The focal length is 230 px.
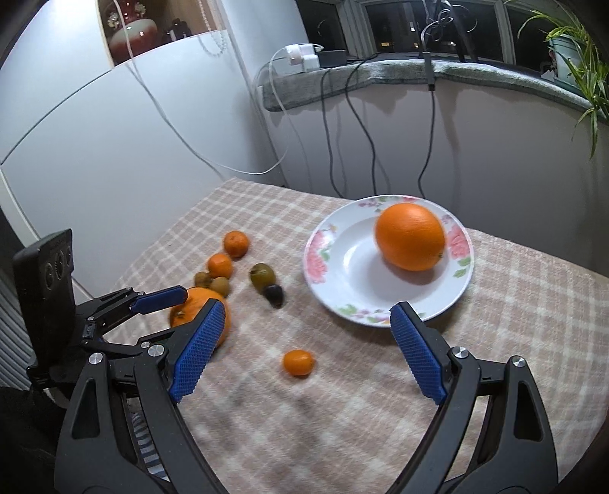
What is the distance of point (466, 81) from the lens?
238 millimetres

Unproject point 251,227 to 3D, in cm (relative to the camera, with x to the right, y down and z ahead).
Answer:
(-9.0, -2.1, 37.6)

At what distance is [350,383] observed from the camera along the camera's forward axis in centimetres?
17.0

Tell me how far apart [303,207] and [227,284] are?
174mm

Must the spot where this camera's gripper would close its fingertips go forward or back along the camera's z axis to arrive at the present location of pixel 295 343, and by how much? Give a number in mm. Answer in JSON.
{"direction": "forward", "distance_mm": 85}

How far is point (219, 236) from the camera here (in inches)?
15.06

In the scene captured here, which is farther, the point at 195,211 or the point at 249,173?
the point at 249,173

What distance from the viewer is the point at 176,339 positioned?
0.076 meters

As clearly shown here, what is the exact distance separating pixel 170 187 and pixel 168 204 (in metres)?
0.037

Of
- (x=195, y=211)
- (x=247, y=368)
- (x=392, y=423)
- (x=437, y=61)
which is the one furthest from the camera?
(x=195, y=211)

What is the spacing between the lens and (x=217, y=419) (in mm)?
161

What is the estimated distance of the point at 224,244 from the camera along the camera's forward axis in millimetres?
320

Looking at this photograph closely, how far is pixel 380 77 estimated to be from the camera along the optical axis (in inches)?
12.55

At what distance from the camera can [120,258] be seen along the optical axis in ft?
1.266

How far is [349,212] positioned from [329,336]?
15.4 centimetres

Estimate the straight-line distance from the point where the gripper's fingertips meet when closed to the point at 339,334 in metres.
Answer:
0.101

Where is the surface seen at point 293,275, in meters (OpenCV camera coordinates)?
(-0.016, 0.043, 0.279)

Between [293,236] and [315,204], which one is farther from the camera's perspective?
[315,204]

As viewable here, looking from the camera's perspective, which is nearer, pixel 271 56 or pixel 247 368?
pixel 247 368

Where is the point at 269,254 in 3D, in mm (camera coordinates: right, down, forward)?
(-50, 19, 316)

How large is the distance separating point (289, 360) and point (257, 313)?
8.2 cm

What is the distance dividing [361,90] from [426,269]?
0.358 meters

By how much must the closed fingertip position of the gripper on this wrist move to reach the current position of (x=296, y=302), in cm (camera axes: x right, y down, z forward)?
(-1.2, 3.2, 12.1)

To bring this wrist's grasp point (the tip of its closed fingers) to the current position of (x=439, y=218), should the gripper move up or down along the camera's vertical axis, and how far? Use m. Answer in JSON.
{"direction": "up", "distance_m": 0.061}

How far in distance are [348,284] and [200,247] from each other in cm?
26.4

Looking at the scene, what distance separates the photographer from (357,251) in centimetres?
27.1

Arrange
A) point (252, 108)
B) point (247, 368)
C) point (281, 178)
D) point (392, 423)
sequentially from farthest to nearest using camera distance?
point (281, 178)
point (252, 108)
point (247, 368)
point (392, 423)
